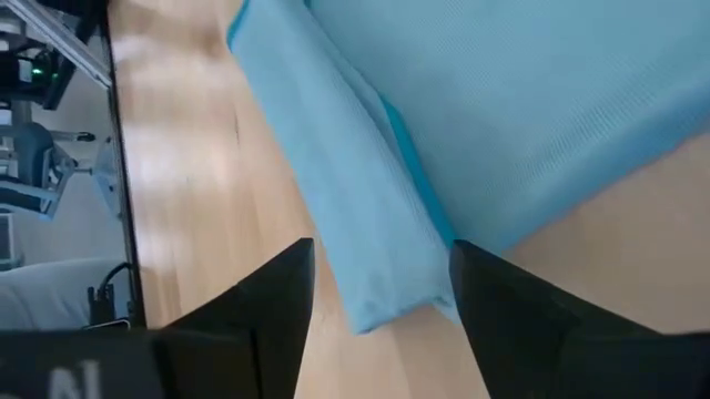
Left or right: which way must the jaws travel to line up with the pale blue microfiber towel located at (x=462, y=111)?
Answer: right
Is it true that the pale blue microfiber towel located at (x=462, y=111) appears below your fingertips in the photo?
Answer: nope
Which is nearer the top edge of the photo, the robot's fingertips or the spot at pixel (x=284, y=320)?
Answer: the robot's fingertips
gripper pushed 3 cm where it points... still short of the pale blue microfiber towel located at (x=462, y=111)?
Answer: yep
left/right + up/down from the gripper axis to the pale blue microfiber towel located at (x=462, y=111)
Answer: right: 3.6 cm, up: 3.7 cm
